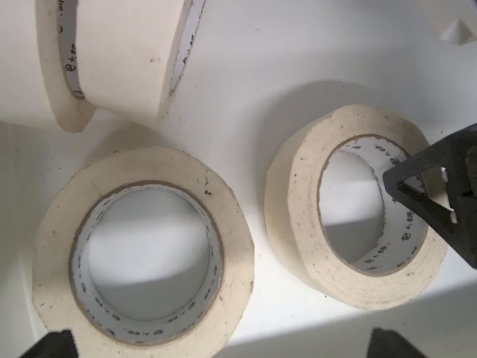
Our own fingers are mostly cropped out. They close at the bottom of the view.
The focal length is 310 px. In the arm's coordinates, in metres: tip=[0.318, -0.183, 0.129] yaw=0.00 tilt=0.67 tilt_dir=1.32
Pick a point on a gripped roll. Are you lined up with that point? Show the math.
Gripped roll: pixel (351, 205)
Spot straight below the gripper: (183, 283)
Gap right in the picture ≈ 0.123 m
Gap up in the picture ≈ 0.048 m
Picture right, in the arm's axes = (cos(yaw), sin(yaw)) = (cos(0.00), sin(0.00)) = (1.000, 0.000)
Picture up, in the arm's axes = (-sin(yaw), cos(yaw)) = (0.000, 1.000)
Move = gap right × picture right + gap up × picture up = 0.123 × (1.000, 0.000) + 0.048 × (0.000, 1.000) = (0.123, 0.048) m
Target = tip + move = (0.318, -0.183) + (0.123, 0.048) = (0.441, -0.135) m
Distance to move = √(0.123² + 0.048²) = 0.132 m
Lined up (within 0.02 m)? 0.132 ≥ 0.02, so no
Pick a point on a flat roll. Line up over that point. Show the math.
Flat roll: pixel (144, 268)
Spot straight below the gripper: (183, 283)
Gap right in the picture ≈ -0.025 m
Gap up in the picture ≈ 0.010 m
Picture right, in the arm's axes = (cos(yaw), sin(yaw)) = (cos(0.00), sin(0.00)) = (1.000, 0.000)
Picture up, in the arm's axes = (-sin(yaw), cos(yaw)) = (0.000, 1.000)
Move = gap right × picture right + gap up × picture up = -0.025 × (1.000, 0.000) + 0.010 × (0.000, 1.000) = (-0.025, 0.010) m
Target = tip + move = (0.318, -0.183) + (-0.025, 0.010) = (0.293, -0.173) m
Distance to move = √((-0.025)² + 0.010²) = 0.027 m
Lined up to begin with (within 0.02 m)? 0.027 ≥ 0.02, so no
